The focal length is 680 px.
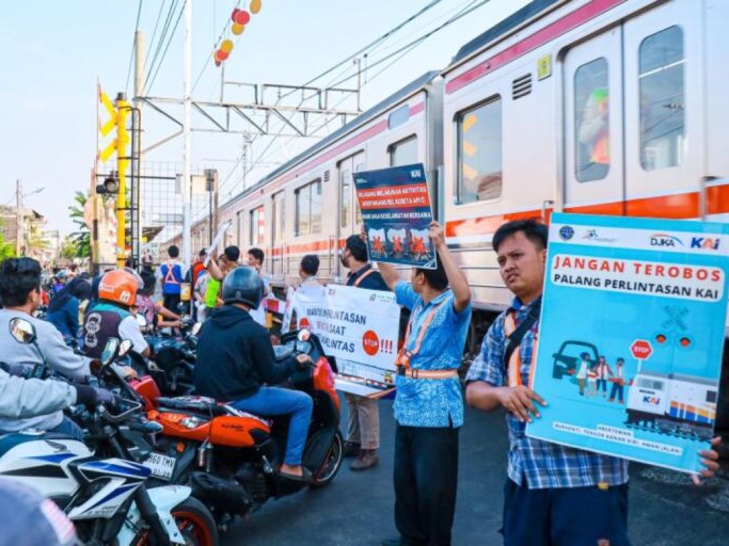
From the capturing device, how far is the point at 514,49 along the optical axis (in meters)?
5.82

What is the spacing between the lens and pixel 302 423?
429 centimetres

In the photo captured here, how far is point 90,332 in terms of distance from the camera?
4753 millimetres

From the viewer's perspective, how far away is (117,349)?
3015mm

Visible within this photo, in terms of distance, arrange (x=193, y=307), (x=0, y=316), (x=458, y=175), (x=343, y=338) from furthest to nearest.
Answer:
(x=193, y=307) > (x=458, y=175) > (x=343, y=338) > (x=0, y=316)

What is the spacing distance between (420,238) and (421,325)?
0.46 metres

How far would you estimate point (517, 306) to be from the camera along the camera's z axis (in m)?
2.44

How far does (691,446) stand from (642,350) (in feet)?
0.95

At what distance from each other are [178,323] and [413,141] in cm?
325

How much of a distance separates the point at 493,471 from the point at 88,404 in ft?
10.4

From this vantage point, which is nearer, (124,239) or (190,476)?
(190,476)

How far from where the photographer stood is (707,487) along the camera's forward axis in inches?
174

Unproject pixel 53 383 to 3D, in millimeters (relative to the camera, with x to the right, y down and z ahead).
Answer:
(-1152, 410, 2499)

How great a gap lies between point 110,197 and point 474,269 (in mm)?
8766

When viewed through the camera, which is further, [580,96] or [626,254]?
[580,96]

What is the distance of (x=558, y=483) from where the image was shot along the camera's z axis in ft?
7.08

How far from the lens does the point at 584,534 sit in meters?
2.10

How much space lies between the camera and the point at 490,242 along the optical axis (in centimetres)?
609

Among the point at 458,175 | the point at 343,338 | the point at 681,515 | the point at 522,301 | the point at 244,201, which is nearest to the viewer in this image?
the point at 522,301

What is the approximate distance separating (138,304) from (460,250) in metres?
3.44

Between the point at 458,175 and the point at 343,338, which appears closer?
the point at 343,338

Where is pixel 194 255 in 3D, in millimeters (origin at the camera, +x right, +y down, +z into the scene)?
(-7000, -727, 27883)

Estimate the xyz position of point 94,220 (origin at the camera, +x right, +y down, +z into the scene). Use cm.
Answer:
(-476, -93, 1189)
